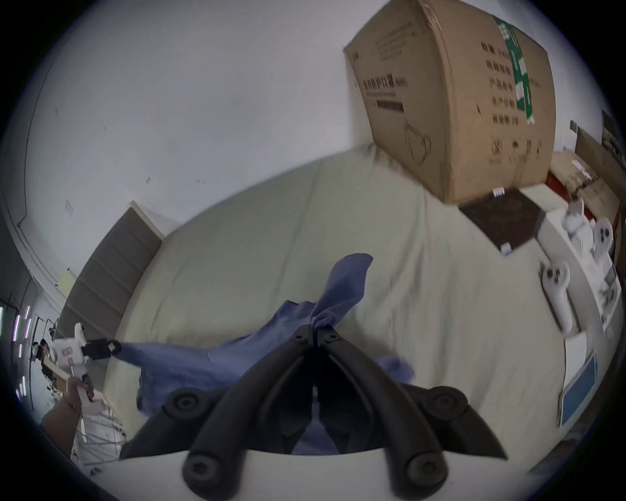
Q1. Is the surface at [333, 143] nearer the camera than the surface at [435, 249], or is it the reverse?
A1. the surface at [435, 249]

Q2. Can you tell how far the surface at [235, 278] is from the camera? A rough figure will do.
A2. 437 millimeters

Q3. Could you estimate how far the surface at [287, 369] is from the camera? A rough figure will do.
A3. 67 millimeters

Q4. What's farther from the viewpoint: the surface at [404, 132] or the surface at [340, 153]?
A4. the surface at [340, 153]

Q5. How much distance separates the camera from the surface at [388, 296]? A rough figure will do.
A5. 276 millimeters

